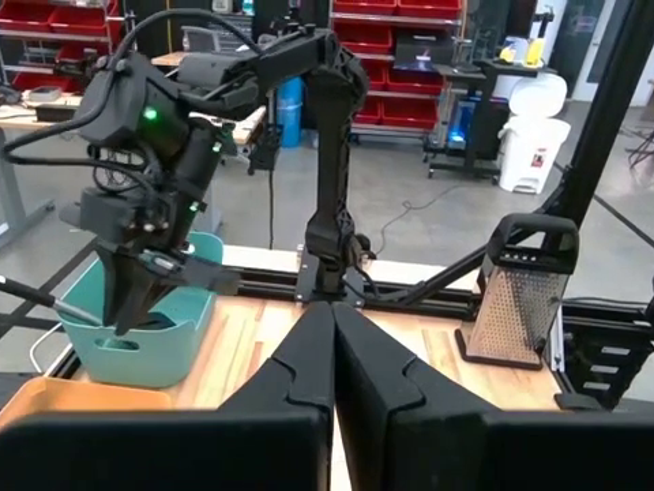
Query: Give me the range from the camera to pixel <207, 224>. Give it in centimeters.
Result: 269.2 cm
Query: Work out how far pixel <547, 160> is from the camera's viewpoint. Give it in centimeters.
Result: 366.8 cm
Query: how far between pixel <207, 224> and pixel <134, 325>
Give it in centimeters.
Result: 236.4 cm
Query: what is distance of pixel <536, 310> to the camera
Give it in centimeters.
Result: 69.1 cm
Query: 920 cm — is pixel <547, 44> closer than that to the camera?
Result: Yes
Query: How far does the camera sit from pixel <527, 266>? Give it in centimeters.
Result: 65.3 cm
